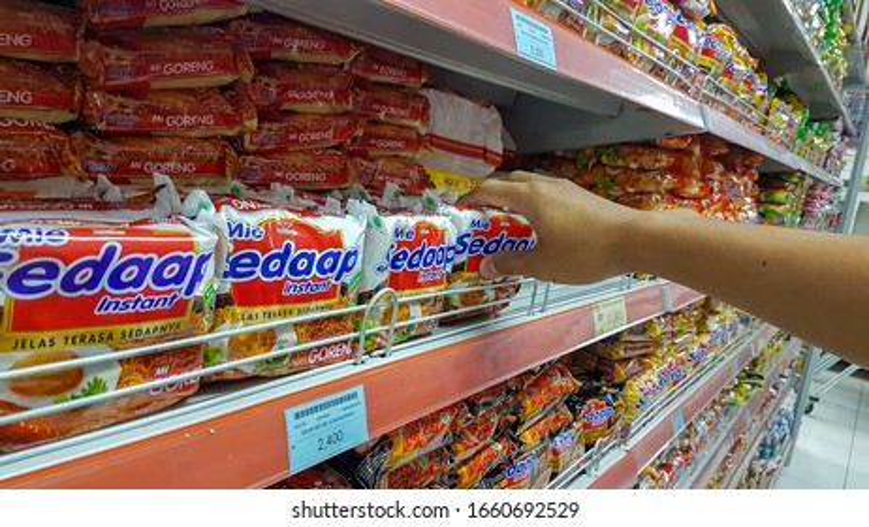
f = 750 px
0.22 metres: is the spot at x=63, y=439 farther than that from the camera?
Yes
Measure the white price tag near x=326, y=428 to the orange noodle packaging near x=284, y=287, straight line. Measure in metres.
0.10 metres
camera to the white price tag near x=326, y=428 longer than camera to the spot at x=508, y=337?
No
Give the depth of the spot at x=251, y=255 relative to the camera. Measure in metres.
0.48 metres
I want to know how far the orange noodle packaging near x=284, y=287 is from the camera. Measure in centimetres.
50 centimetres
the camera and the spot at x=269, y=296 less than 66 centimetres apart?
Yes
